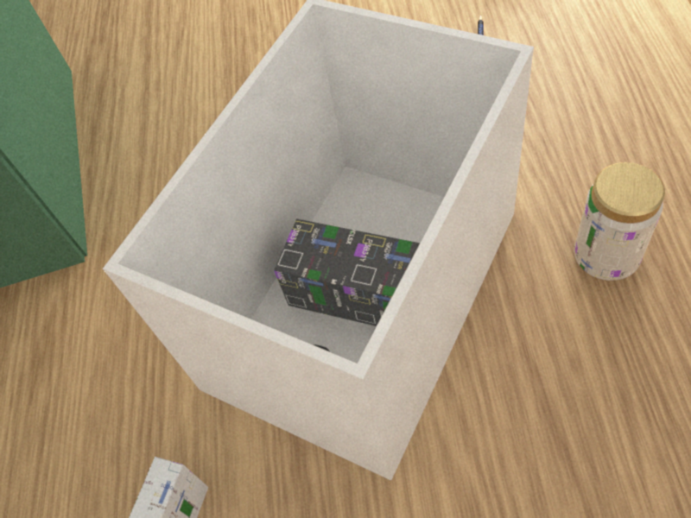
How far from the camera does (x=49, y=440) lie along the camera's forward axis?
65.6 cm

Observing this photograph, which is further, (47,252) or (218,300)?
(47,252)

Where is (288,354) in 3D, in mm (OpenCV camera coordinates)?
(-36, 60, 441)

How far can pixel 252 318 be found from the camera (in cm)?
69.5

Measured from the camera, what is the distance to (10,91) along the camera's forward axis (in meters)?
0.691

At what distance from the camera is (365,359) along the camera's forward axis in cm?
41.8

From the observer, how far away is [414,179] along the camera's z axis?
743 millimetres

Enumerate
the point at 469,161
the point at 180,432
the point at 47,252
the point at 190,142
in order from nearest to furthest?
the point at 469,161 < the point at 180,432 < the point at 47,252 < the point at 190,142

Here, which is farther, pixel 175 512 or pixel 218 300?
pixel 218 300

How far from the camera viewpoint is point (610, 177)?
60.2 centimetres

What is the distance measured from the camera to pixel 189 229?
1.792 feet

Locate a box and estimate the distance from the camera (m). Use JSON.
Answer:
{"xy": [342, 270], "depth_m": 0.630}

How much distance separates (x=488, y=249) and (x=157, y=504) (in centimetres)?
36.1

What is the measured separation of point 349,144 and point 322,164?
0.041 meters

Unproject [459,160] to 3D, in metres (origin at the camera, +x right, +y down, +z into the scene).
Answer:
(0.111, -0.096, 0.683)

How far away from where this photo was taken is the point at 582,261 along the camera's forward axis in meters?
0.666

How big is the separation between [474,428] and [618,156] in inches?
13.45

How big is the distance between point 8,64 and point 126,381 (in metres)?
0.341

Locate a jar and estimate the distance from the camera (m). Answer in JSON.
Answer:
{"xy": [618, 220], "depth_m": 0.590}
